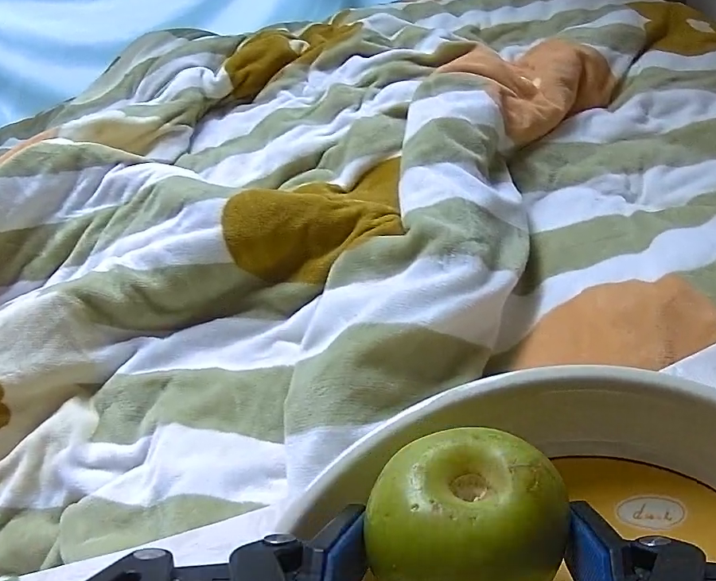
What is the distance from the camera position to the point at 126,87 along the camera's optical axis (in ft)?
2.891

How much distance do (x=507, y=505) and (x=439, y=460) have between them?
18mm

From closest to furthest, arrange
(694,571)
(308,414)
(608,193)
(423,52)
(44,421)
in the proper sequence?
(694,571) → (308,414) → (44,421) → (608,193) → (423,52)

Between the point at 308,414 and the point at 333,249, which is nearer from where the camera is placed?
the point at 308,414

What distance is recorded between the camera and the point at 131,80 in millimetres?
890

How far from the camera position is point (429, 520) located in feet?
0.379

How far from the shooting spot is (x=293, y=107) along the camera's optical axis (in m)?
0.768

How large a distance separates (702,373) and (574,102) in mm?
529

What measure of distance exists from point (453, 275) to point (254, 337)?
19.1 cm

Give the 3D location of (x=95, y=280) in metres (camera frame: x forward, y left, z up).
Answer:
(0.537, 0.256, 0.018)

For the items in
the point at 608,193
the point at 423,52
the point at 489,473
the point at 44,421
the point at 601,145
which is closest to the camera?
the point at 489,473

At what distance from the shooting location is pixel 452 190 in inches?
19.04

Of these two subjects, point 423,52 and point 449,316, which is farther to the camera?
point 423,52

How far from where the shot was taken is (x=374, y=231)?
493mm

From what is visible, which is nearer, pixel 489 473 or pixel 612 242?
pixel 489 473

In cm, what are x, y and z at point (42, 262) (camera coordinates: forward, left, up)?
(62.3, 37.0, 4.5)

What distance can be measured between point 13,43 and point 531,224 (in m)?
1.170

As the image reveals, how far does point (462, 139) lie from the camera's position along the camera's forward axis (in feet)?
1.811

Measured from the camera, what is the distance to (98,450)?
45.4 centimetres

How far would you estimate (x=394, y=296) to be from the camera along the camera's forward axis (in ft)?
1.337

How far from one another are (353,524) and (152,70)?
0.933 m

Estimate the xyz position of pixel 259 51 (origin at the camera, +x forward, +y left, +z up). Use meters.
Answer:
(0.877, 0.165, 0.378)

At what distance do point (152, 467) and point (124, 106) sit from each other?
641 millimetres
